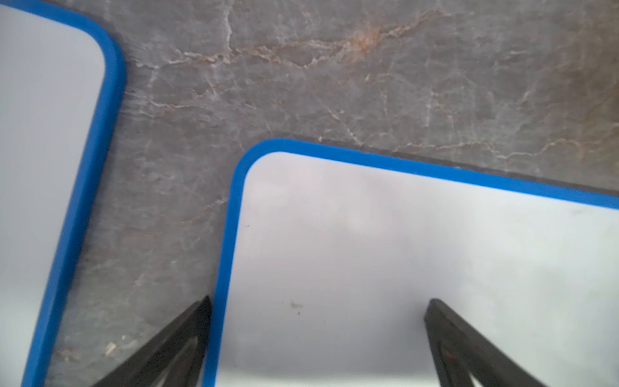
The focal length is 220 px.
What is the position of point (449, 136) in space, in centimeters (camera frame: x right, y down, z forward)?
(6.4, -2.4, 10.1)

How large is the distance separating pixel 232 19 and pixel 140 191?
0.272 feet

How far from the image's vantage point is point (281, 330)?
0.099m

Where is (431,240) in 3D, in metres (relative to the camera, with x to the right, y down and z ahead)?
(0.055, 0.021, 0.100)

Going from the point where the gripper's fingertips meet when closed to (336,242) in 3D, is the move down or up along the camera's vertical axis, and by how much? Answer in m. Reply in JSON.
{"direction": "up", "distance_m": 0.029}

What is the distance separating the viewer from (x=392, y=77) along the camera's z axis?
0.100 meters

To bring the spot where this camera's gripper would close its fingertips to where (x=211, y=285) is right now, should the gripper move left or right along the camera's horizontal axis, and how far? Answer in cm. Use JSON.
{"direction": "left", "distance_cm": 4.6}

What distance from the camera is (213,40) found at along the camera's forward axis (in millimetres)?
98

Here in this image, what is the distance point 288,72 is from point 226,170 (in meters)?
0.050

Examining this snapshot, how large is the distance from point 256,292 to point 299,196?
1.75 inches

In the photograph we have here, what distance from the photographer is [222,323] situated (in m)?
0.097

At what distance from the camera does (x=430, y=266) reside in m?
0.100

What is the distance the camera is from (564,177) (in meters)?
0.103

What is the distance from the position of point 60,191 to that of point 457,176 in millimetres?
176

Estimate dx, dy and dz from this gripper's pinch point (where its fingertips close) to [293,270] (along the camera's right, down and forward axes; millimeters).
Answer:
(-8, -17, 3)

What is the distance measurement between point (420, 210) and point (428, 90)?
0.052m

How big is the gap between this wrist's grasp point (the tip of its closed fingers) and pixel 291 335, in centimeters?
1.5

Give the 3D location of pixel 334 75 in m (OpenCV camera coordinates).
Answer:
(0.010, -0.050, 0.099)

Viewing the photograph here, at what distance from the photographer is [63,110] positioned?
0.094 meters

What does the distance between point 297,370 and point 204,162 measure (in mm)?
98

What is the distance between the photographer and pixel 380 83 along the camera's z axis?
10.0 centimetres

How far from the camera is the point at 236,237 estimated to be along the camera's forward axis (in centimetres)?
9.7
